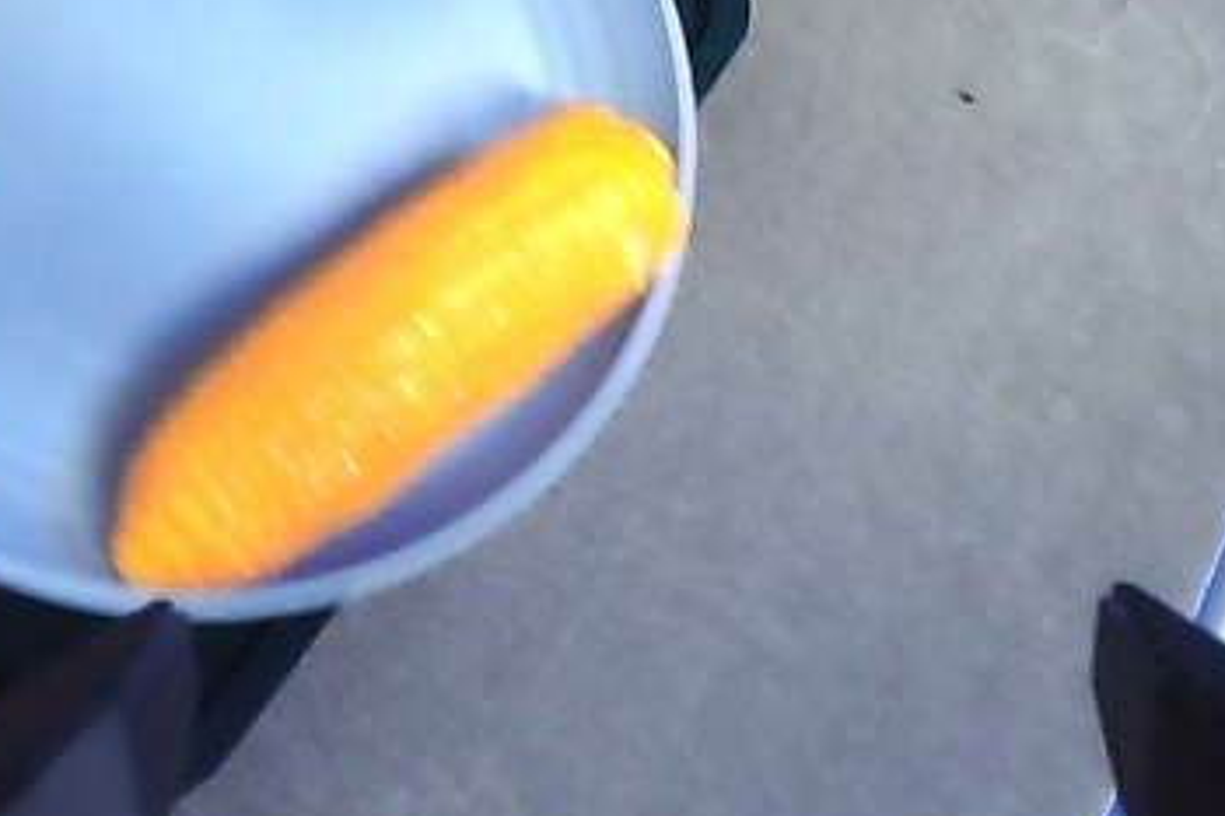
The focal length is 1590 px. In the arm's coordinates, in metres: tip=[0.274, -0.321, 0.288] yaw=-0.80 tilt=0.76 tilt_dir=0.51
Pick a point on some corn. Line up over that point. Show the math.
Corn: pixel (418, 330)
Where the gripper would land: (378, 798)
Gap right in the image ≈ -0.002 m
Gap up in the image ≈ 0.090 m
Image right, in the arm's axes = (cos(yaw), sin(yaw)) = (cos(-0.80), sin(-0.80)) = (0.697, -0.717)
Image up, in the arm's axes = (-sin(yaw), cos(yaw)) = (0.717, 0.697)
Move = gap right × image right + gap up × image up = -0.002 × (0.697, -0.717) + 0.090 × (0.717, 0.697) = (0.063, 0.064) m
Target = tip + move = (0.274, -0.321) + (0.063, 0.064) = (0.337, -0.257) m
Length of the move = √(0.063² + 0.064²) = 0.090 m
Already lined up (within 0.02 m)? 0.090 ≥ 0.02, so no
